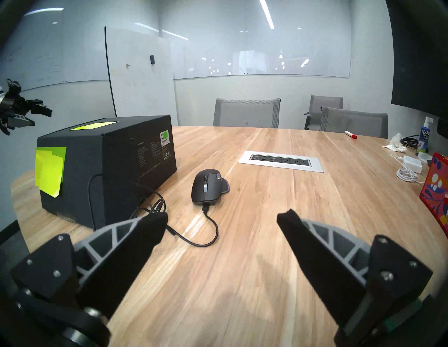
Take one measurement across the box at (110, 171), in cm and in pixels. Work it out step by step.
Real size: about 25.9 cm
Opposite edges: (60, 178), (175, 164)
Size in pixels = sqrt((175 - 60)^2 + (178 - 164)^2) = 116 px
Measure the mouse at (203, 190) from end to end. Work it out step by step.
Real size: about 7.8 cm
Opposite edges: (192, 201), (220, 175)
Size in pixels = sqrt((220 - 192)^2 + (201 - 175)^2) = 38 px
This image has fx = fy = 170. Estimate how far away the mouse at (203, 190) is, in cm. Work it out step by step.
Distance = focal length * real size / size in pixels = 170 * 7.8 / 38 = 34.9 cm
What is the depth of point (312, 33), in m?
1.980
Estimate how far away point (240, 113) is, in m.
1.138
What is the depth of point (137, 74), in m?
2.115
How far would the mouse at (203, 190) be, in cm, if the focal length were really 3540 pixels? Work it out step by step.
Distance = focal length * real size / size in pixels = 3540 * 7.8 / 38 = 726.6 cm
